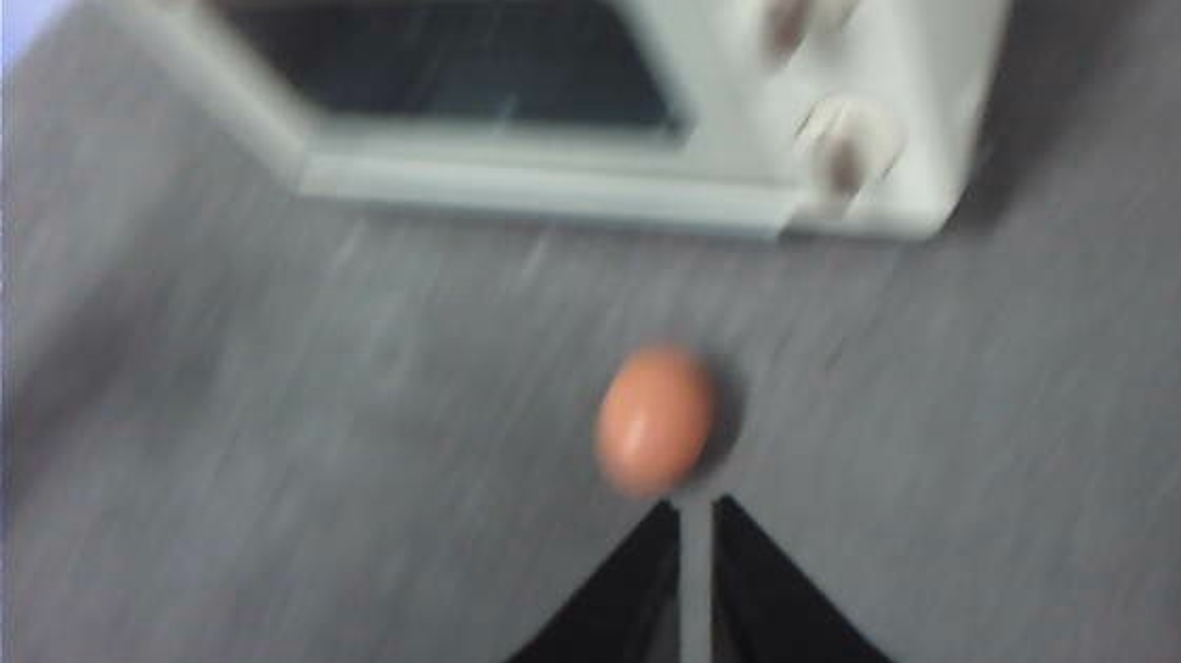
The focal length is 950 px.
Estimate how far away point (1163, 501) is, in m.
0.323
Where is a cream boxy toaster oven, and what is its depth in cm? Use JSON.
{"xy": [643, 9], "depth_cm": 33.1}
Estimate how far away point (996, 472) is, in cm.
34.6
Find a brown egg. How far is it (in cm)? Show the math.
Position in the image: (657, 409)
Endpoints: (628, 493), (682, 349)
Apparent size = sqrt((682 - 628)^2 + (493 - 349)^2) = 154 px
Physical size ≈ 6.2 cm
Depth = focal length * physical size / apparent size = 950 * 6.2 / 154 = 38.2 cm
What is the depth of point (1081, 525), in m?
0.327
